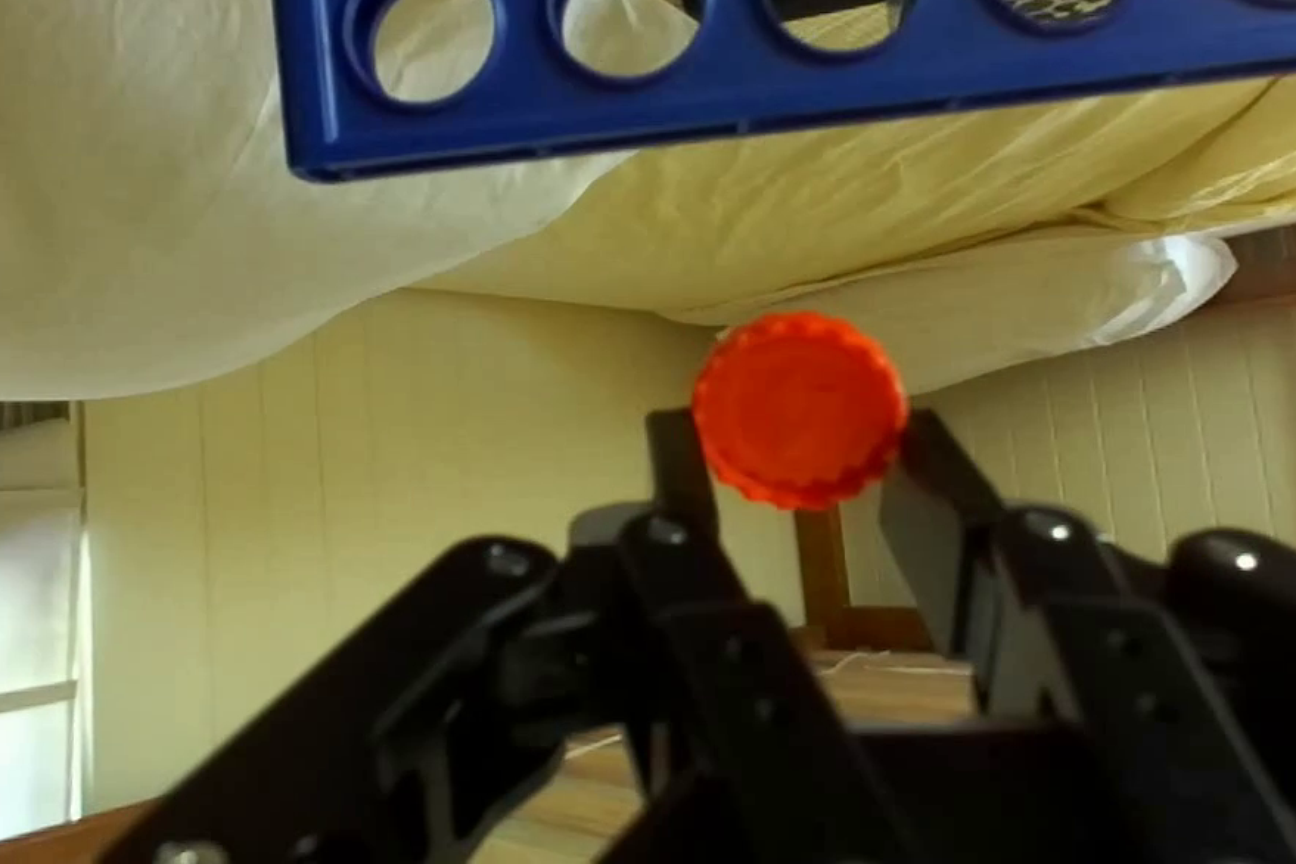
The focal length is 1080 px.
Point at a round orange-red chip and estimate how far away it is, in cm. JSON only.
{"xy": [799, 404], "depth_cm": 15.7}
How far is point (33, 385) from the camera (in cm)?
64.0
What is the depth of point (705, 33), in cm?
17.9
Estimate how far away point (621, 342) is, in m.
1.875
